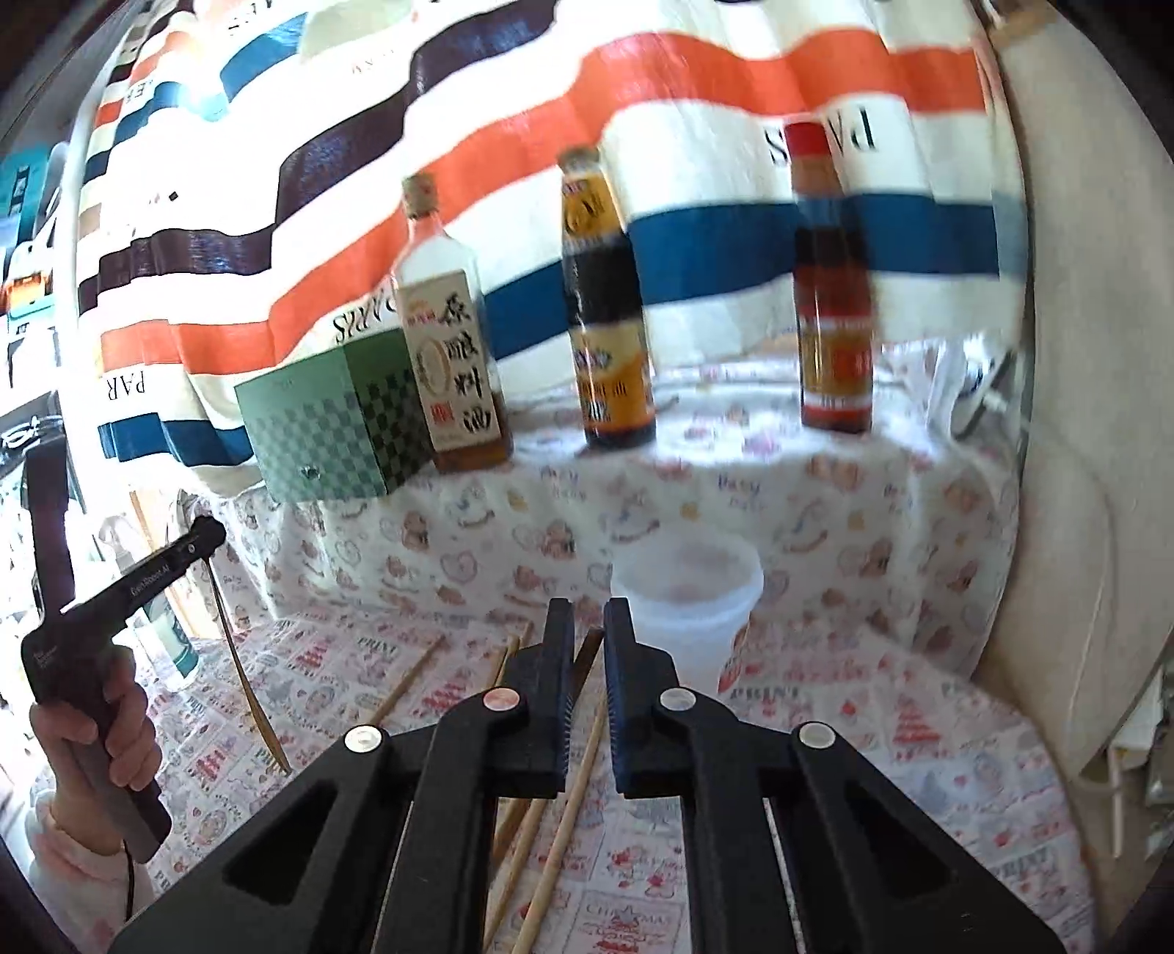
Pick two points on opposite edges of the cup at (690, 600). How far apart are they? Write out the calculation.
Actual size ≈ 9.3 cm
Edge pixels: (611, 566), (746, 625)
Apparent size = √((746 − 611)² + (625 − 566)²) = 147 px
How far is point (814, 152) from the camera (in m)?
0.234
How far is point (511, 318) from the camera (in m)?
0.368
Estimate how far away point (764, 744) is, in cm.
6.5
